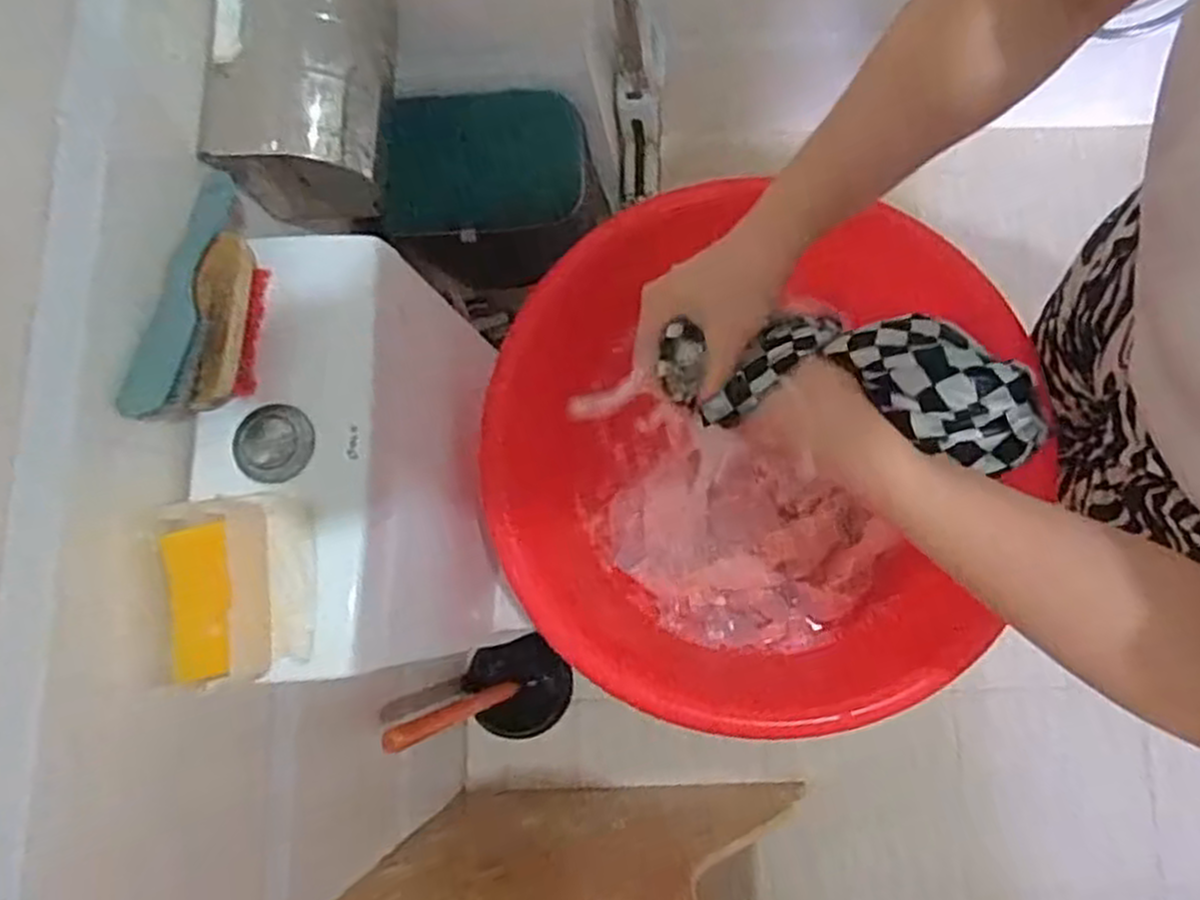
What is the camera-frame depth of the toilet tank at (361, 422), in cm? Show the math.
Opposite edges: (356, 235), (356, 677)
Real size across the view ≈ 41.9 cm
Size in the image = 677 - 235 = 442 px
Focal length ≈ 790 px
Depth = focal length × real size / size in the image = 790 × 41.9 / 442 = 74.9 cm
